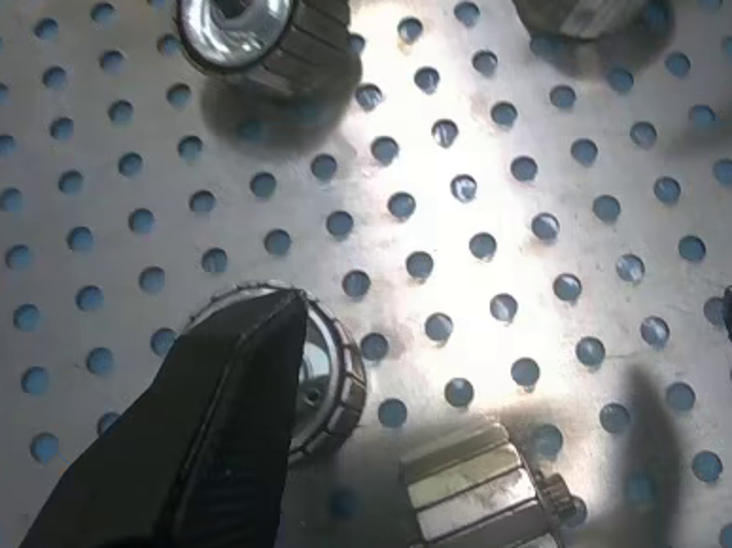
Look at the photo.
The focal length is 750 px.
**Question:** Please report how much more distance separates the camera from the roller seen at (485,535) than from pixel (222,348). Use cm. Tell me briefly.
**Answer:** 3.8 centimetres farther.

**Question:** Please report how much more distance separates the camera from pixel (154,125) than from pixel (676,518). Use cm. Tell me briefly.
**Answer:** 3.9 centimetres farther.

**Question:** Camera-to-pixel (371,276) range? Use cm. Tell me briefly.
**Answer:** Roughly 17.0 centimetres.

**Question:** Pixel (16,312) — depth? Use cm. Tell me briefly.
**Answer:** Depth: 17.9 centimetres.

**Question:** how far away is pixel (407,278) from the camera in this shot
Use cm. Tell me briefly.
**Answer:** Estimated at 16.9 centimetres.

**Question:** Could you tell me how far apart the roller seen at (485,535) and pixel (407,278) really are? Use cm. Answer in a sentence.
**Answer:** The distance is about 6.4 centimetres.

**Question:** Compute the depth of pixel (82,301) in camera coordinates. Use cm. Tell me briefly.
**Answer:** Depth: 17.8 centimetres.

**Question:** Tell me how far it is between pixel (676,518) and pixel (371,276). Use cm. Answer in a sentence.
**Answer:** My estimate is 8.2 centimetres.

